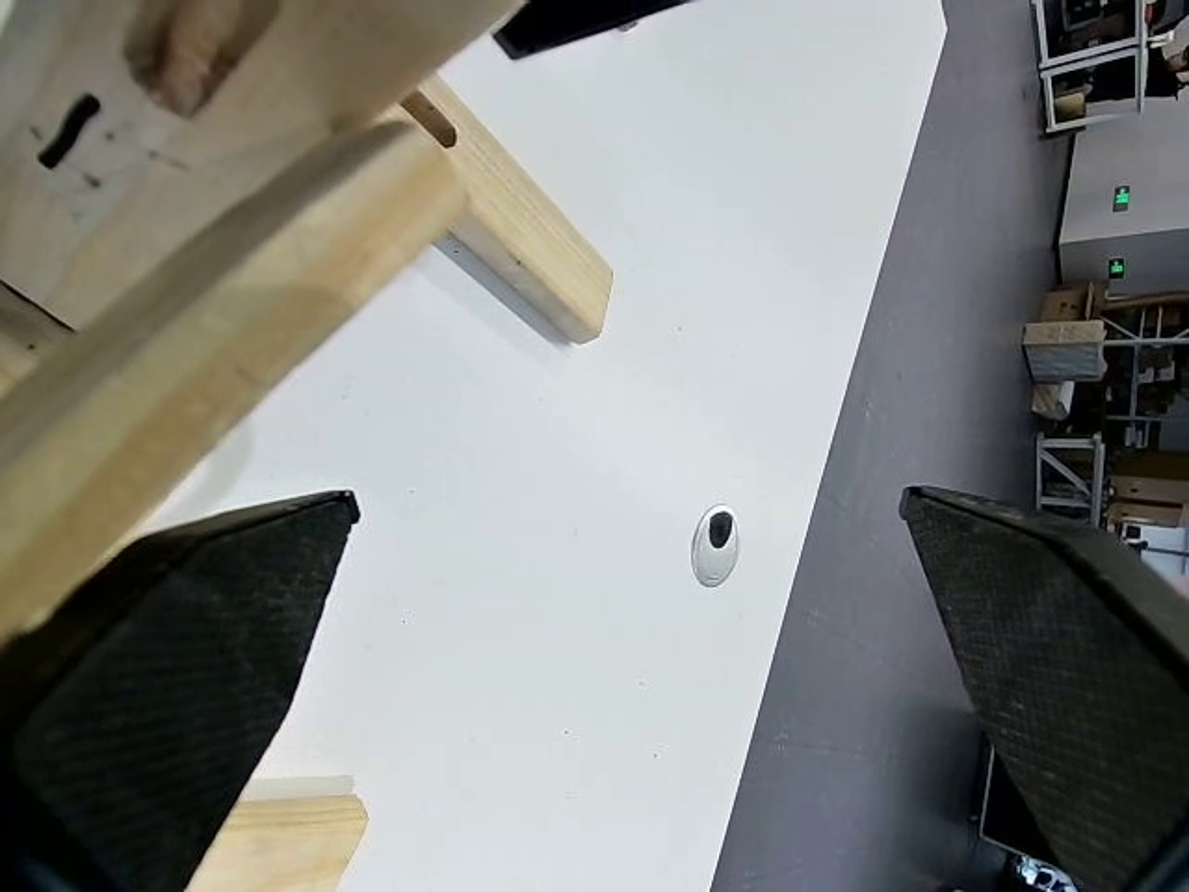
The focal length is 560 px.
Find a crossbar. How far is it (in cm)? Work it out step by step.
Pixel: (207, 335)
Edge pixels: (123, 294), (242, 416)
Apparent span = sqrt((242 - 123)**2 + (416 - 294)**2) = 170 px
Actual span ~ 1.9 cm
Distance from the camera = focal length * actual span / apparent span = 560 * 1.9 / 170 = 6.3 cm
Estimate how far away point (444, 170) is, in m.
0.07
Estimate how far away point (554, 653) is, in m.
0.29
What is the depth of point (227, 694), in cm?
6.6
